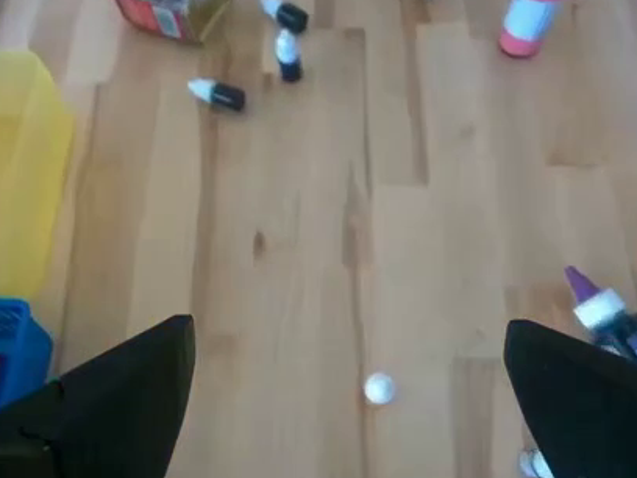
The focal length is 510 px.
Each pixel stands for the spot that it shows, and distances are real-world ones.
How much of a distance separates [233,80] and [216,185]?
0.333 ft

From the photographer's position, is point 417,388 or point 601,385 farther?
point 417,388

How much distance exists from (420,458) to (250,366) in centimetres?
12.5

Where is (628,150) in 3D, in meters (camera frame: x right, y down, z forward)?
(0.238, -0.068, 0.393)

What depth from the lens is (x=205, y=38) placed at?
44.4cm

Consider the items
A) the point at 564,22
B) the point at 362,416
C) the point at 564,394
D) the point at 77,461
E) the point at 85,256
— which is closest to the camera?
the point at 77,461

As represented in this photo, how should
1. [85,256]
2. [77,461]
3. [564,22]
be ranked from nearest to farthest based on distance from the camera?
1. [77,461]
2. [85,256]
3. [564,22]

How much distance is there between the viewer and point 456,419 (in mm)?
324

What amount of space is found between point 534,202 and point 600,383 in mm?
328

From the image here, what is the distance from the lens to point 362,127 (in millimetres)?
412

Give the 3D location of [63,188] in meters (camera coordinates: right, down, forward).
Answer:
(-0.206, -0.041, 0.401)

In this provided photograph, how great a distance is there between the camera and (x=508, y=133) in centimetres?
40.4

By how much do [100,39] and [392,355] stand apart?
38.1cm

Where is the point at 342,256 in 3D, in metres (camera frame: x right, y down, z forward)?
(0.017, 0.013, 0.370)

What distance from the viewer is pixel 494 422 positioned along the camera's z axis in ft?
1.056

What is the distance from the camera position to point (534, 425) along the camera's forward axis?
0.096 m

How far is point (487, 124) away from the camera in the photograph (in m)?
0.408

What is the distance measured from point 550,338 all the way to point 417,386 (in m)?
0.252

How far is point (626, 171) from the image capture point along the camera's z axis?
0.386 m

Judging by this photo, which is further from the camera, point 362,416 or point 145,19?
point 145,19

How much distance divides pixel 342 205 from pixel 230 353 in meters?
0.137

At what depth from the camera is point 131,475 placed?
76 mm

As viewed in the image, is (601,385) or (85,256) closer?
(601,385)
